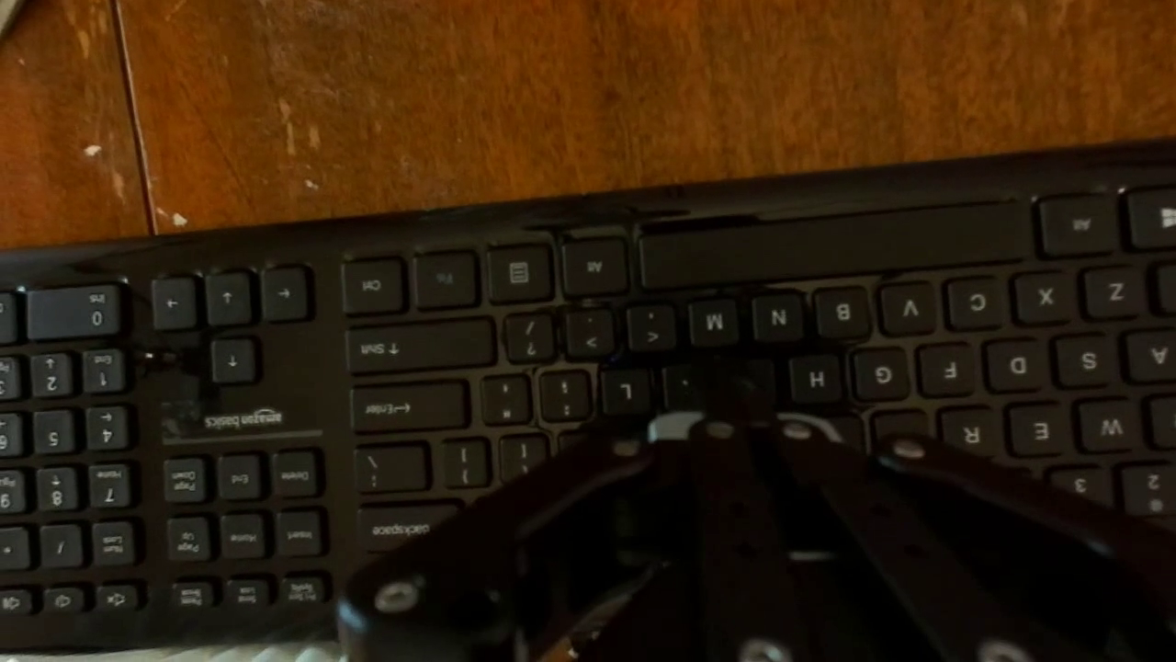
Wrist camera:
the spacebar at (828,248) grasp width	0.7 inches
